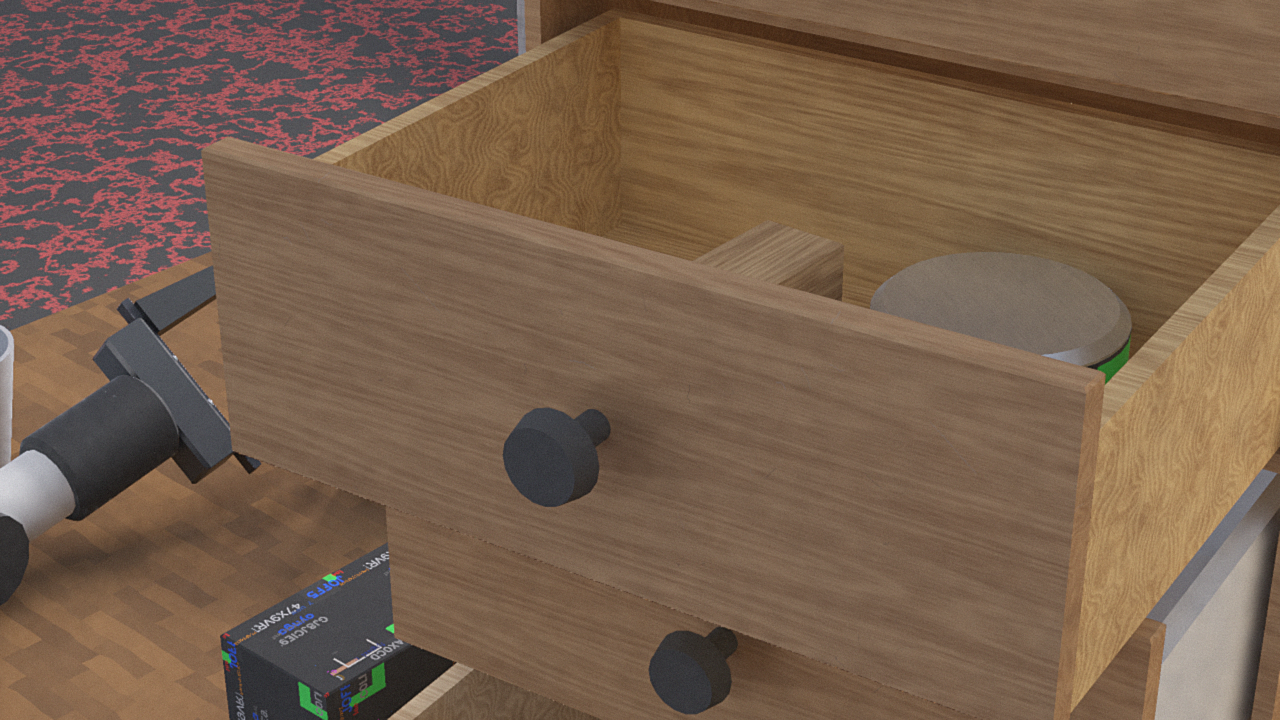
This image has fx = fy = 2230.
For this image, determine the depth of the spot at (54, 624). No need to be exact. 1.3m
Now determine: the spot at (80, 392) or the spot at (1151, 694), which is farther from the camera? The spot at (80, 392)
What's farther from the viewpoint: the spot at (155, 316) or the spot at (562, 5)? The spot at (155, 316)
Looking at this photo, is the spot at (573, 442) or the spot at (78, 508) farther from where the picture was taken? The spot at (78, 508)
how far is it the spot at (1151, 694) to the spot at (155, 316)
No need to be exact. 0.8m
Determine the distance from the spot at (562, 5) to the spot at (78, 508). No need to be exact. 0.6m
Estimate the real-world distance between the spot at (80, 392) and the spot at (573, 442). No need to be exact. 1.0m
